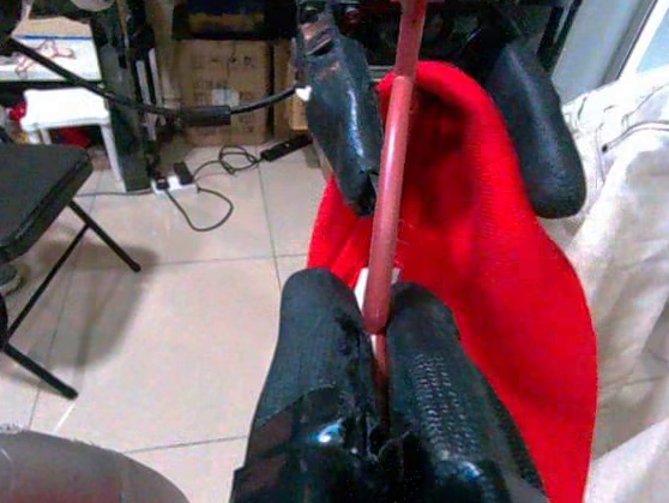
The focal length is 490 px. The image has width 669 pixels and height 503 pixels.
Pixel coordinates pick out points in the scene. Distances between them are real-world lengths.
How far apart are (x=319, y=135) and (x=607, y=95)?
0.552 meters

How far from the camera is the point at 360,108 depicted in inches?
4.66

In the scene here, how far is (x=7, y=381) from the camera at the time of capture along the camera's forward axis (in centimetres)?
105.6

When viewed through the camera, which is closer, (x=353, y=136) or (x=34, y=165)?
(x=353, y=136)

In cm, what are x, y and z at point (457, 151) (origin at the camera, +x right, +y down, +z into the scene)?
(3.4, -2.7, 13.4)

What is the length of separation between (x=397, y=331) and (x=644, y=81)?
58.1 cm

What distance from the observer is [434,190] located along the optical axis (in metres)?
0.144

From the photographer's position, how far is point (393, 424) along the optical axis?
6.3 centimetres

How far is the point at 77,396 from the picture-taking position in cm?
103.3

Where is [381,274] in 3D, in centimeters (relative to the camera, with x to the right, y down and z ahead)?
(0.8, 0.4, 8.5)

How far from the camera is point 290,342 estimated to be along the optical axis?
7.1cm

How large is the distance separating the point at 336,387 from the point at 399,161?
51mm

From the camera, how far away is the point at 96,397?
40.68 inches

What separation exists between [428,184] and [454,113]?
0.022 m

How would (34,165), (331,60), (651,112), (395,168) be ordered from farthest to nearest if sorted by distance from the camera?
(34,165) > (651,112) > (331,60) > (395,168)

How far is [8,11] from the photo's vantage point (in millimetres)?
232

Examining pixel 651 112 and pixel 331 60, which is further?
pixel 651 112

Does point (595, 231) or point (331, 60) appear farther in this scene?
point (595, 231)

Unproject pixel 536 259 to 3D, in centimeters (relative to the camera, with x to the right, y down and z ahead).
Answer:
(5.1, 0.2, 12.2)

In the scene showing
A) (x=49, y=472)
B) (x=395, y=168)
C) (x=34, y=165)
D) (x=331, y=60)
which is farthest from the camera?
(x=34, y=165)

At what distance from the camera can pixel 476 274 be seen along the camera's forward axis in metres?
0.129

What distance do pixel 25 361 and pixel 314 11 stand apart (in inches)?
43.12

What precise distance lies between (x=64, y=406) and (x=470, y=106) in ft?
3.747
